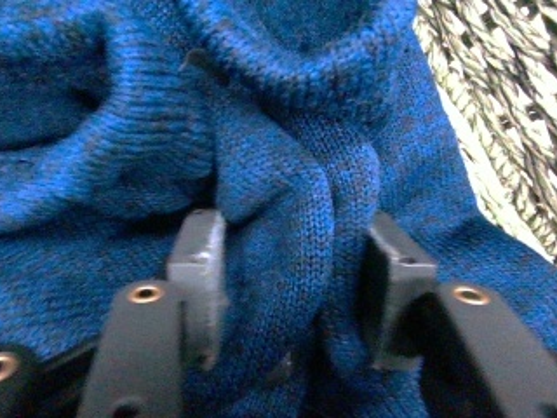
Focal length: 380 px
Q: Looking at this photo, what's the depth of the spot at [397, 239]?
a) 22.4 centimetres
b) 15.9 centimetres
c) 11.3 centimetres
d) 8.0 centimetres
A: d
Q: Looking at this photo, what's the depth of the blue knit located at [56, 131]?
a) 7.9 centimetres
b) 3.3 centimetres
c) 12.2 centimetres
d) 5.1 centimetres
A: a
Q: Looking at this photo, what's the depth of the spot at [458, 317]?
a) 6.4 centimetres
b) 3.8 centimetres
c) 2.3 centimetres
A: a
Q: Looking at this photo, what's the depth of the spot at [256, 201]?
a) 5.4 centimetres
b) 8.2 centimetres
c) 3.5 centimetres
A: b
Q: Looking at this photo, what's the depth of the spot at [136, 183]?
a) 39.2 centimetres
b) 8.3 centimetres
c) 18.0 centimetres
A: b
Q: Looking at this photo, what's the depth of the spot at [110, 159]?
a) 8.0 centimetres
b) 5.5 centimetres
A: a
